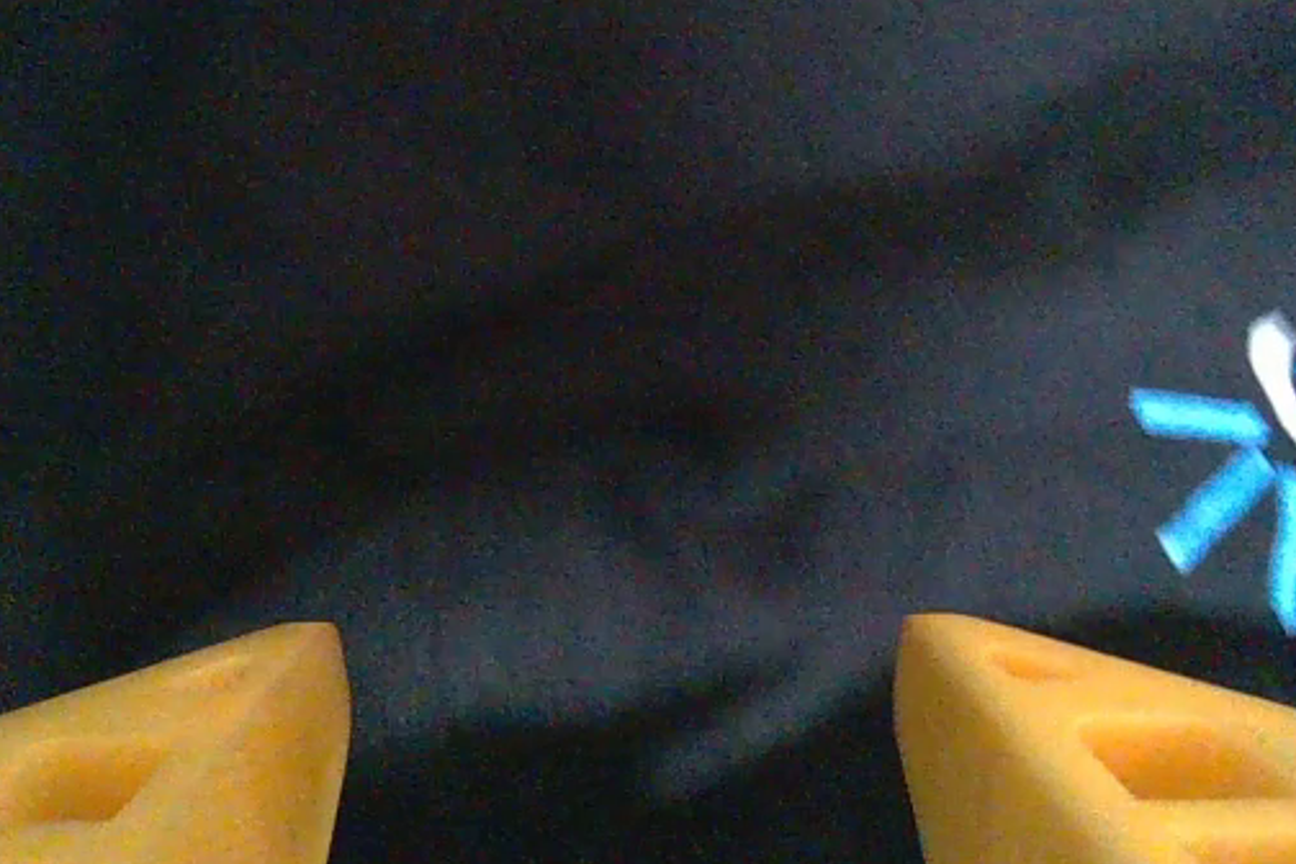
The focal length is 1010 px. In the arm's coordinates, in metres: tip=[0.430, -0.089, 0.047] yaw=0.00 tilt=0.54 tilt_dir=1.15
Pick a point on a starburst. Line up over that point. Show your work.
Starburst: pixel (1289, 474)
Spot straight below the gripper: (565, 589)
Gap right in the picture ≈ 0.106 m
Gap up in the picture ≈ 0.009 m
Picture right, in the arm's axes = (cos(yaw), sin(yaw)) = (cos(0.00), sin(0.00)) = (1.000, 0.000)
Picture up, in the arm's axes = (-sin(yaw), cos(yaw)) = (0.000, 1.000)
Move = gap right × picture right + gap up × picture up = 0.106 × (1.000, 0.000) + 0.009 × (0.000, 1.000) = (0.106, 0.009) m
New position = tip + move = (0.430, -0.089) + (0.106, 0.009) = (0.536, -0.080) m
Length of the move = √(0.106² + 0.009²) = 0.106 m
Lined up before the move (within 0.02 m)? 0.106 ≥ 0.02, so no
